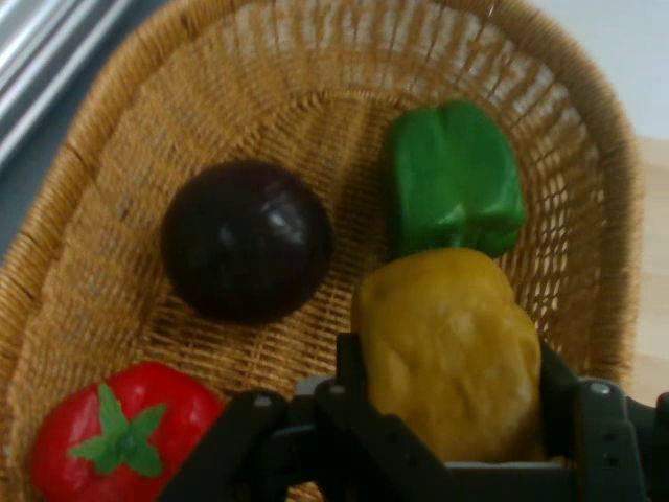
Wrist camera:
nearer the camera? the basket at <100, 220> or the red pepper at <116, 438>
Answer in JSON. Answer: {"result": "red pepper"}
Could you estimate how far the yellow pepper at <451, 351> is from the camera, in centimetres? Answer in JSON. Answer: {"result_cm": 15.6}
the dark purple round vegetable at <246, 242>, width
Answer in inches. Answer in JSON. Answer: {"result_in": 3.0}
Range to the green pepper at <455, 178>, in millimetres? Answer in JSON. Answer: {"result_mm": 297}
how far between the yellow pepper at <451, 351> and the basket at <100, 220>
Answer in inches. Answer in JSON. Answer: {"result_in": 8.5}
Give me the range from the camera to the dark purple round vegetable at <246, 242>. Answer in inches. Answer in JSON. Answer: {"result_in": 10.6}
